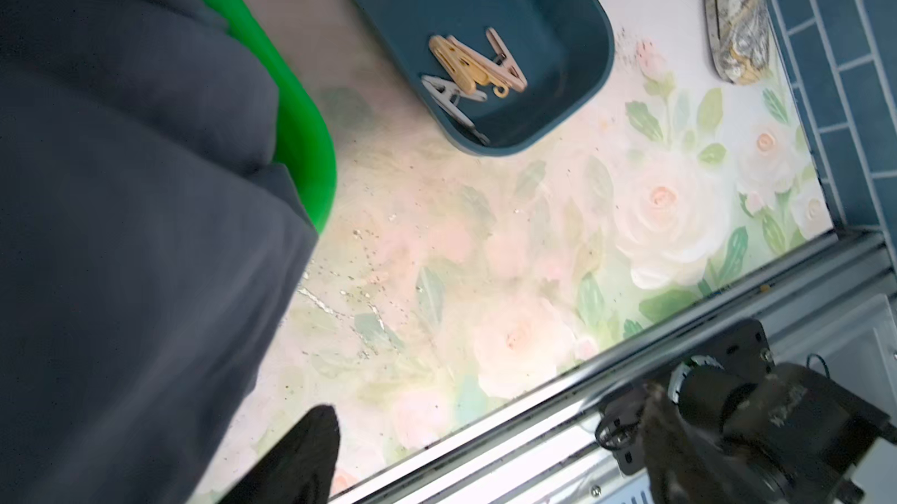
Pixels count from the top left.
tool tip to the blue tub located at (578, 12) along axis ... 29.4 centimeters.
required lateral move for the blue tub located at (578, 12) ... Right.
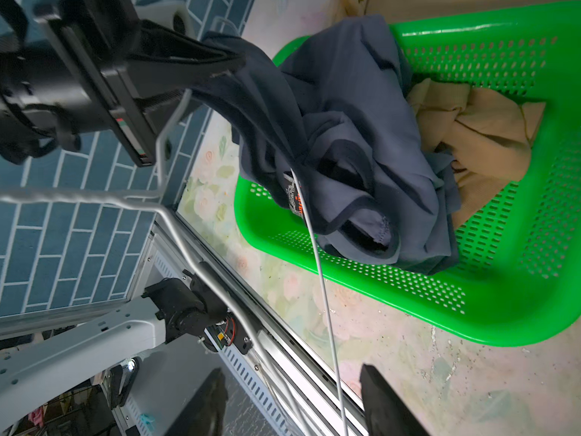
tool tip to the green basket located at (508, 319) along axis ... 10.2 centimeters.
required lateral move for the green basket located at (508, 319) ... Right.
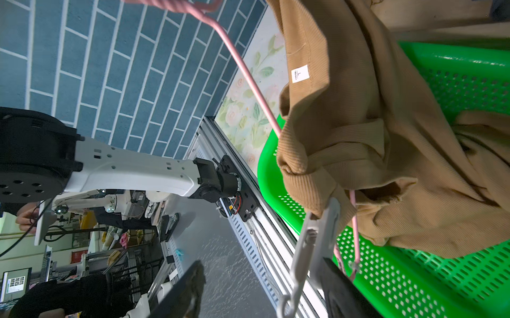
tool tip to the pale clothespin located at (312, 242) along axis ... 1.3 centimeters.
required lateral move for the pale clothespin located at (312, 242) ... Right.
